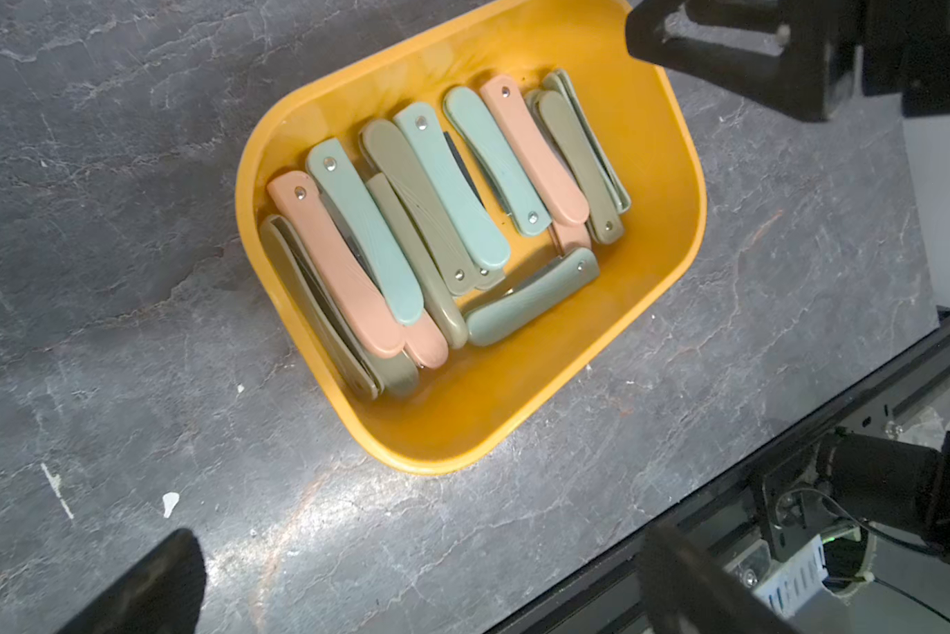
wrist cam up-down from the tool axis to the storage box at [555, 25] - up by 3.7 in
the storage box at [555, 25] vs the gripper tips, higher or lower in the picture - higher
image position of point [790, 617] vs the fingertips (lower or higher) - lower
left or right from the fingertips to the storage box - right
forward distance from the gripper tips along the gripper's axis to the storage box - 9.7 in
